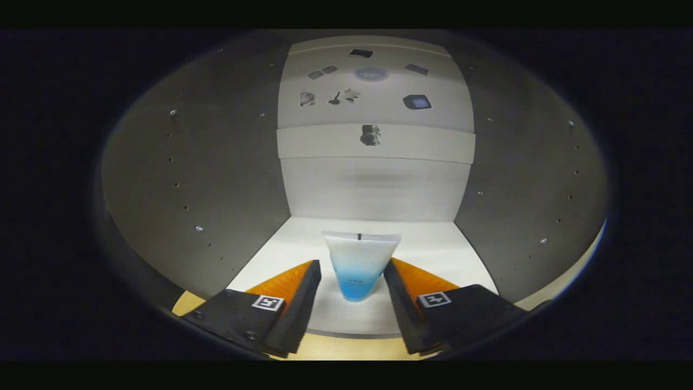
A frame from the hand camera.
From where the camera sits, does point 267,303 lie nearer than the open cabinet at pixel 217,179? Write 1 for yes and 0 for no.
1
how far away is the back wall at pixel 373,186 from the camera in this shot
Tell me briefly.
I'd estimate 12.9 inches.
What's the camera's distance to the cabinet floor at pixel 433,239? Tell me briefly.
The cabinet floor at pixel 433,239 sits about 10.9 inches away.
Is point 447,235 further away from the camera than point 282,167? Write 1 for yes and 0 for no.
0
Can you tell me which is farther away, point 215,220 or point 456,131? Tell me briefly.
Point 456,131, by depth.
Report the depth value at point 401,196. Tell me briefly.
I'd say 12.9 inches.
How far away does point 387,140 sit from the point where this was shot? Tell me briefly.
I'd say 11.2 inches.
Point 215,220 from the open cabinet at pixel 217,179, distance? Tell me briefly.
Around 2.3 inches, point to point.
